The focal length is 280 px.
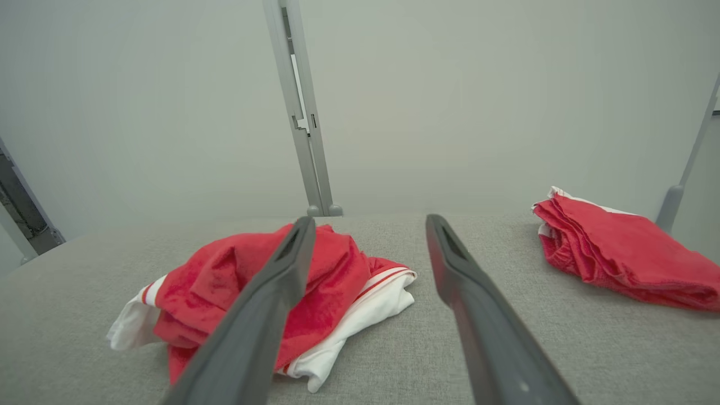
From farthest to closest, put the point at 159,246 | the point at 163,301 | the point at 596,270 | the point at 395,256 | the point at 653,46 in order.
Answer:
the point at 653,46 > the point at 159,246 > the point at 395,256 > the point at 596,270 > the point at 163,301

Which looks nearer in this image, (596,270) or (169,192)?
(596,270)

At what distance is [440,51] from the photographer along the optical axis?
0.628 meters

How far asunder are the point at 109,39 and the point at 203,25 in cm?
26.6

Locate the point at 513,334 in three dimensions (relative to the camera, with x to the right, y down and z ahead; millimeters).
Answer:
(36, 31, 64)

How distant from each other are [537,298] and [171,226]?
58.2 centimetres

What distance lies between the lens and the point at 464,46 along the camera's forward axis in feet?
2.031

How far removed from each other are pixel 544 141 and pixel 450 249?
0.756m

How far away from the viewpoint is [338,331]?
226 millimetres

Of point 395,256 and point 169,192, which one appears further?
point 169,192

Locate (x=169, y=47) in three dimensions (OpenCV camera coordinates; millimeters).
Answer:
(-473, -381, 676)

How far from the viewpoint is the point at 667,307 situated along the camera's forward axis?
238 millimetres

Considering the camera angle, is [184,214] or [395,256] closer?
[395,256]

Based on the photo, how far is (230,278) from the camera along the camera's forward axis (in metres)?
0.184

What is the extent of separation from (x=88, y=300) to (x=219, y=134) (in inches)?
20.79

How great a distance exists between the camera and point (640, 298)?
0.806ft

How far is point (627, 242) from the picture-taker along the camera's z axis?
27.6 centimetres

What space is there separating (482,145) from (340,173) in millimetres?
380

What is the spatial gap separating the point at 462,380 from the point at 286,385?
0.135 m

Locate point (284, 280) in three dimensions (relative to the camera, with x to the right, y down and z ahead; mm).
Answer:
(-21, 23, 79)

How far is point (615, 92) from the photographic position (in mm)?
628

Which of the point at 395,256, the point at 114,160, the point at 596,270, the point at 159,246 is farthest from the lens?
the point at 114,160

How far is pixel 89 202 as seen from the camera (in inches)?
35.28
